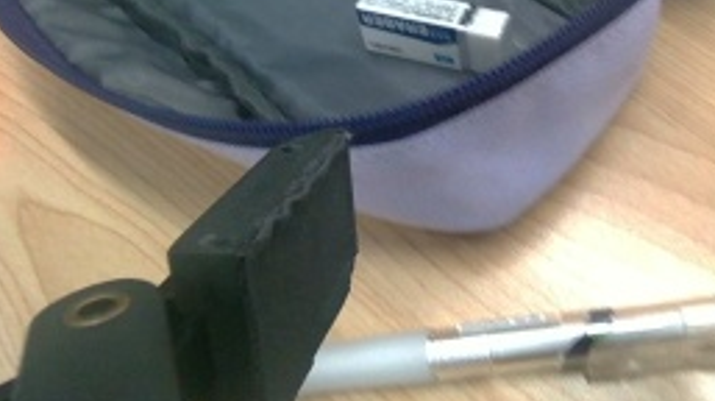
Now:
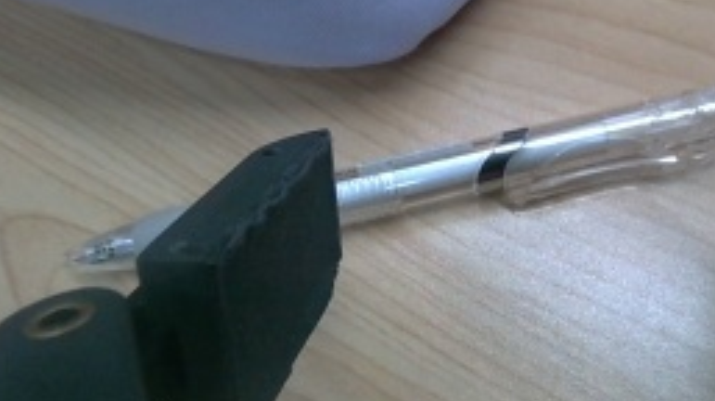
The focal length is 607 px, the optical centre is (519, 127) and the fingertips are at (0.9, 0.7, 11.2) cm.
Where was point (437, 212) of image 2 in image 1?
[525, 378]
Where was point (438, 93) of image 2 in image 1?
[531, 253]
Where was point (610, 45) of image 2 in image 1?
[690, 222]
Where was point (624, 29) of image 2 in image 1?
[704, 206]
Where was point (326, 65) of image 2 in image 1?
[439, 228]
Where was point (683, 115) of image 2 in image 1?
out of view
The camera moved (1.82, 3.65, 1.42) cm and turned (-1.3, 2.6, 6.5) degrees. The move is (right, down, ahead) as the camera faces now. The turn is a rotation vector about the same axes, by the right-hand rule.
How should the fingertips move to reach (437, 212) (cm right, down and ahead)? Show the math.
Match in image 1: (525, 378)
Lens distortion: small
Without the rotation = (525, 378) rotated by (1.3, -2.6, -6.5) degrees = (525, 361)
Shift in y = 361 − 212 = 149 px
Pixels from centre = 361 − 127 = 234 px
Depth = (focal length × move down − pixels from centre × move ahead) / shift = (607 × 3.65 − 234 × 1.42) / 149 = (2215.55 − 332.28) / 149 = 1883.27 / 149 = 12.6 cm
Right of the camera = (x − centre x) × depth / focal length = (437 − 519) × 12.6 / 607 = -1.7 cm
Down from the camera = (y − centre y) × depth / focal length = (212 − 127) × 12.6 / 607 = 1.8 cm
From the fingertips = (right, down, depth) − fingertips = (-1.7, 1.8, 12.6) − (0.9, 0.7, 11.2) = (-2.6, 1.1, 1.4) cm
Between the fingers? maybe
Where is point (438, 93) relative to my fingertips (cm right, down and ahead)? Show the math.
Match in image 1: (531, 253)
Lens distortion: small
Without the rotation = (531, 253) rotated by (1.3, -2.6, -6.5) degrees = (517, 238)
Shift in y = 238 − 93 = 145 px
Pixels from centre = 238 − 127 = 111 px
Depth = (focal length × move down − pixels from centre × move ahead) / shift = (607 × 3.65 − 111 × 1.42) / 145 = (2215.55 − 157.62) / 145 = 2057.93 / 145 = 14.2 cm
Right of the camera = (x − centre x) × depth / focal length = (438 − 519) × 14.2 / 607 = -1.9 cm
Down from the camera = (y − centre y) × depth / focal length = (93 − 127) × 14.2 / 607 = -0.8 cm
From the fingertips = (right, down, depth) − fingertips = (-1.9, -0.8, 14.2) − (0.9, 0.7, 11.2) = (-2.8, -1.5, 3.0) cm
Between the fingers? no
